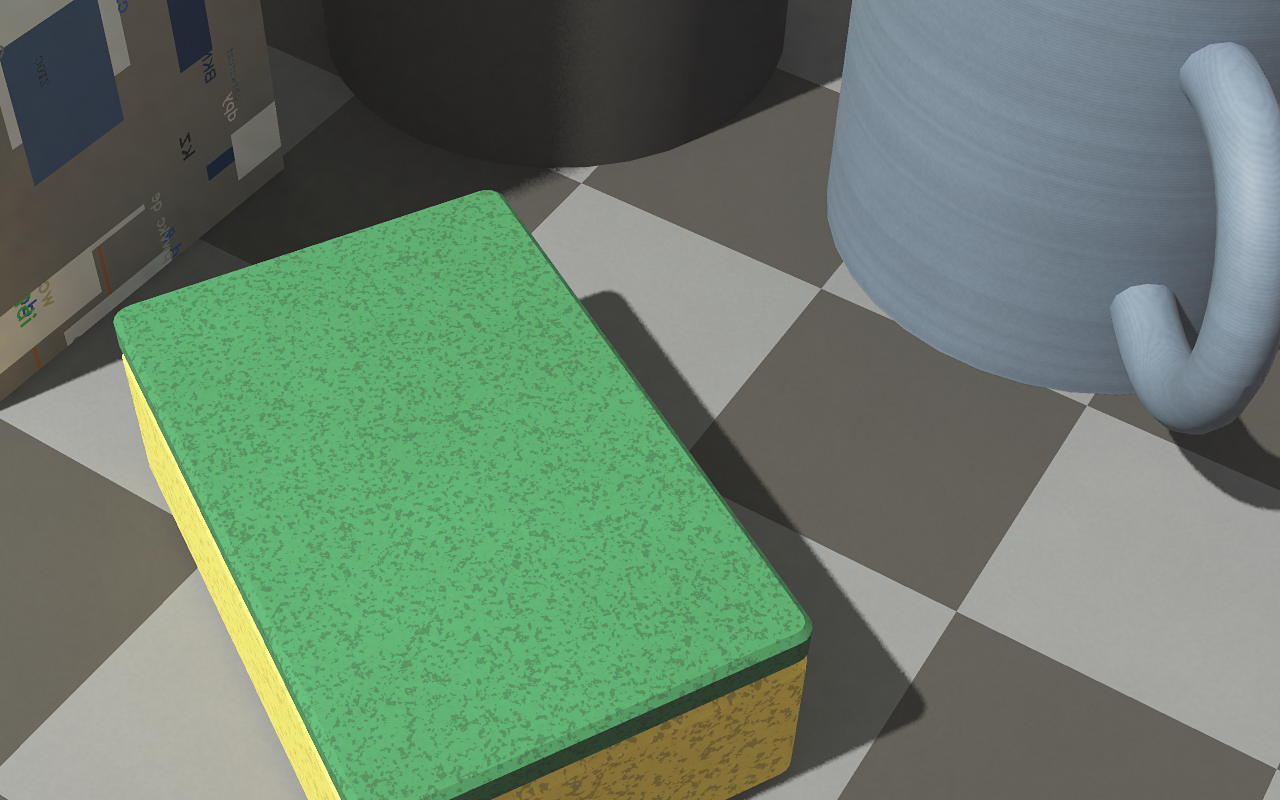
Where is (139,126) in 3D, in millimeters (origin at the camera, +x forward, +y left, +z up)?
(293, 77, 42)

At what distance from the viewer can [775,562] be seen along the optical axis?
0.28m

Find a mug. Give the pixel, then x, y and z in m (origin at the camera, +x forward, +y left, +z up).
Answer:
[1070,191], at (0.273, -0.062, 0.030)

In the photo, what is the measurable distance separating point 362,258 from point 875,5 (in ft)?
0.28

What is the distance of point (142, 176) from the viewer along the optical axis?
299mm

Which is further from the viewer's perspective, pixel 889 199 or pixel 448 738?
pixel 889 199

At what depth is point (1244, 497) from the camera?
28.8 cm

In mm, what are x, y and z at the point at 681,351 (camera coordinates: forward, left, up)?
(305, -7, 8)

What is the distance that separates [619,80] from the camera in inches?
12.69

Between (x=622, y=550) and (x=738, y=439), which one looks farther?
(x=738, y=439)

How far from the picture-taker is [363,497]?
0.24 meters

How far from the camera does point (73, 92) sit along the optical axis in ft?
0.91

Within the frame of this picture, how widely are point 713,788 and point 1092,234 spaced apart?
9.9 centimetres

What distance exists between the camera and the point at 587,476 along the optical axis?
0.801 feet

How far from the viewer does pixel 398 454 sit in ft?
0.81

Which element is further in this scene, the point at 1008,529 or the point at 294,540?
the point at 1008,529

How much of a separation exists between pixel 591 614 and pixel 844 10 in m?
0.18

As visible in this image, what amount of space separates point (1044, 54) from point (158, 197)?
14.1 centimetres
